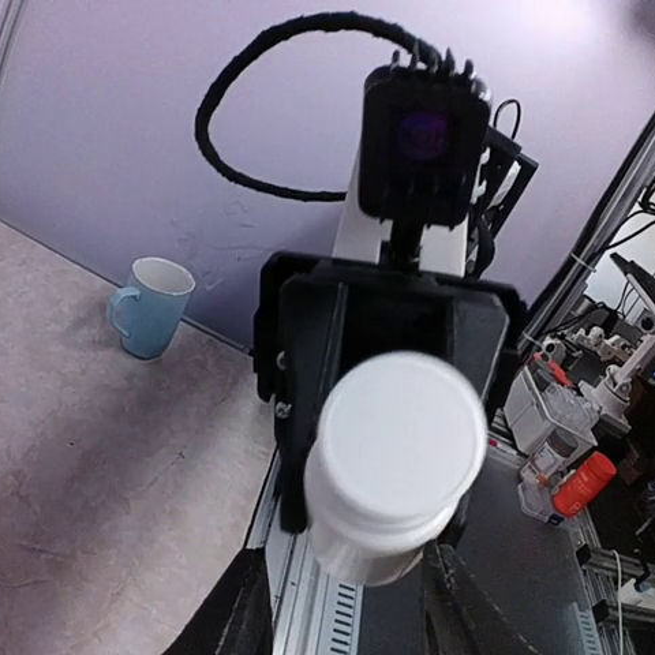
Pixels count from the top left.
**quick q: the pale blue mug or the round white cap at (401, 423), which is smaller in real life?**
The round white cap.

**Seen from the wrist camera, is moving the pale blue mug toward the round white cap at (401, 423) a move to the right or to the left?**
Right.

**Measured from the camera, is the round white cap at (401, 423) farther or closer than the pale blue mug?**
Closer.

